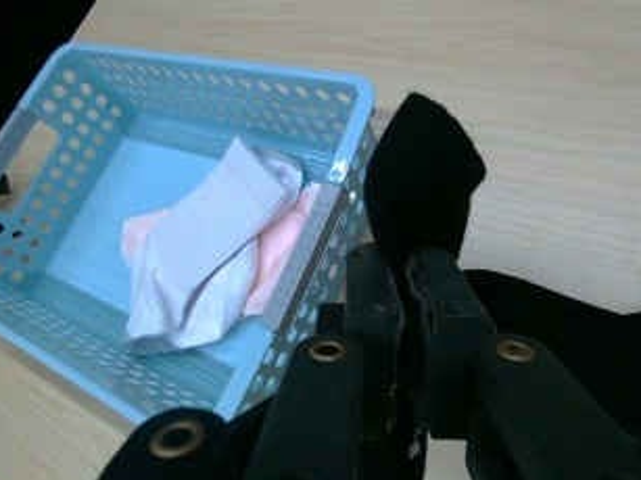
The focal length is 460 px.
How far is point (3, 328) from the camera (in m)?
0.268
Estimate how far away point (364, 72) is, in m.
0.361
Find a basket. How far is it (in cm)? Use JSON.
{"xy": [147, 109], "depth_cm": 41.2}
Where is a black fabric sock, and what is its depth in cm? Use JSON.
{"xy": [633, 355], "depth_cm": 22.8}
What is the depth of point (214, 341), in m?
0.302
